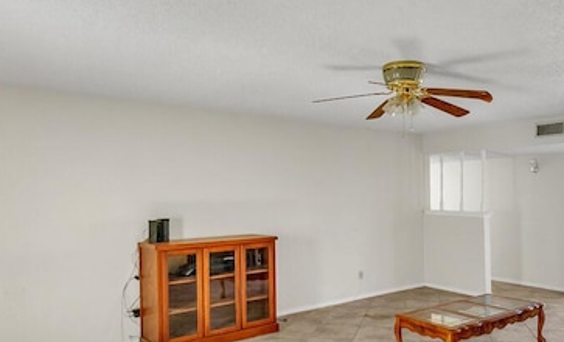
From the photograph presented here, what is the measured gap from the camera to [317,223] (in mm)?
5716

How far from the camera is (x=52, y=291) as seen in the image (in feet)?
13.9

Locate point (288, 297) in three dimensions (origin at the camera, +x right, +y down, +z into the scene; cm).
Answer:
(10, 157, 540)

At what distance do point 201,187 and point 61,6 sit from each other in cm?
261

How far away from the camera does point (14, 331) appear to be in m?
4.08

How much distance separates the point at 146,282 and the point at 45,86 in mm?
1884

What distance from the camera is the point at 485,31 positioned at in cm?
260

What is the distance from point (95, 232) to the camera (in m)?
4.47

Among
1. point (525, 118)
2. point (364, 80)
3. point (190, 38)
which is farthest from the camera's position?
point (525, 118)

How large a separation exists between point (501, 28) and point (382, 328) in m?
3.22

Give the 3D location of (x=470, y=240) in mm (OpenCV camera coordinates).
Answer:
(2711, 986, 5919)

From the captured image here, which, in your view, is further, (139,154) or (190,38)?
(139,154)

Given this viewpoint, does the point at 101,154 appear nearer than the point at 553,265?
Yes

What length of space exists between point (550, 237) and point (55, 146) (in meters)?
6.21

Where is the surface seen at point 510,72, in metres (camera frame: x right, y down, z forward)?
(1.83, -0.79, 3.36)

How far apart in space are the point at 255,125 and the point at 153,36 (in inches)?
96.8

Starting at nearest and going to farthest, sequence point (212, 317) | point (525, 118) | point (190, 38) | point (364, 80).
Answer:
point (190, 38), point (364, 80), point (212, 317), point (525, 118)

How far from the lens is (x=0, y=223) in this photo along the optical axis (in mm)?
4133

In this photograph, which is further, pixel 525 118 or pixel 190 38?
pixel 525 118

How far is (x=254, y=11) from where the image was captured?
8.32 feet

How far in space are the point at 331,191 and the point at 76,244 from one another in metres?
2.92

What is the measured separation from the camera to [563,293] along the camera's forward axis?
559cm

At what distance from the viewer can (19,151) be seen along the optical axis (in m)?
4.26
